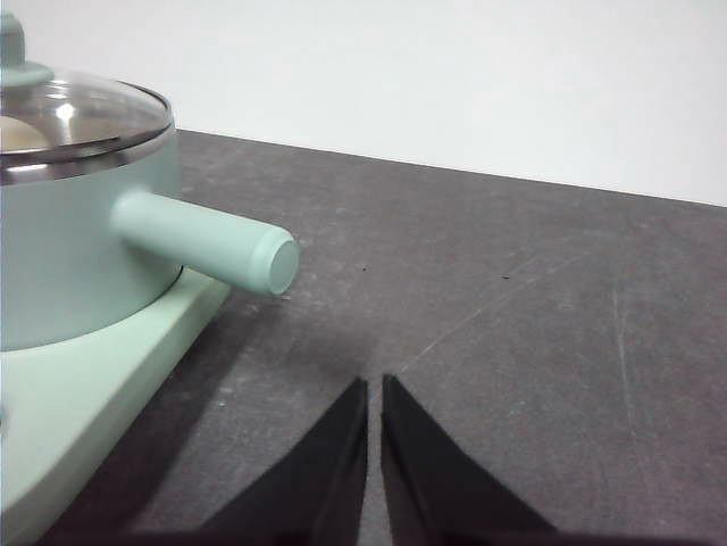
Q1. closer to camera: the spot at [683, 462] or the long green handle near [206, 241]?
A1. the long green handle near [206, 241]

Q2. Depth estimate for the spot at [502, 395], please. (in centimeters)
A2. 32.7 cm

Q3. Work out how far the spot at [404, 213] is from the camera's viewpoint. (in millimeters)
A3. 568 mm

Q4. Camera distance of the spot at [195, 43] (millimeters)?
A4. 693 mm

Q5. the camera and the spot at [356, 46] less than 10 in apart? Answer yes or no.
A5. no

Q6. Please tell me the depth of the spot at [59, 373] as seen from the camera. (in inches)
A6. 8.9 in

